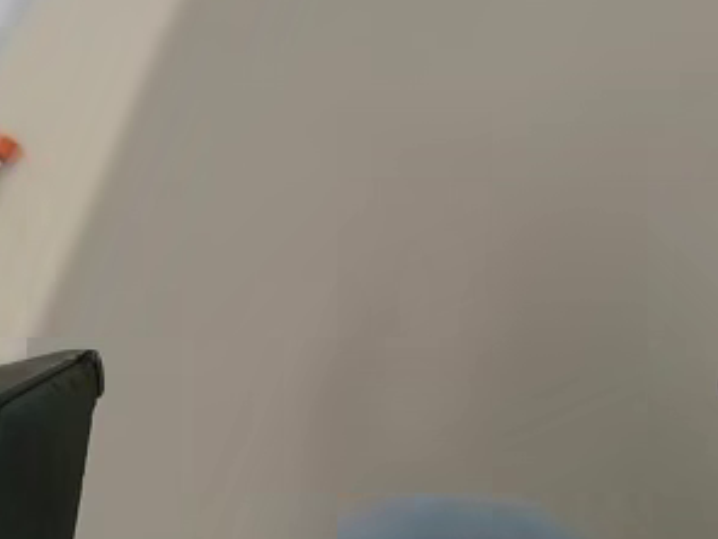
In this image, the depth of the spot at pixel (x=8, y=277) is roughly 466 mm.
Measured from the camera, the closer of the spot at pixel (x=120, y=159) and the spot at pixel (x=81, y=452) is the spot at pixel (x=81, y=452).
The direct distance between the spot at pixel (x=110, y=202) and the spot at pixel (x=8, y=277) works out to 75 mm.
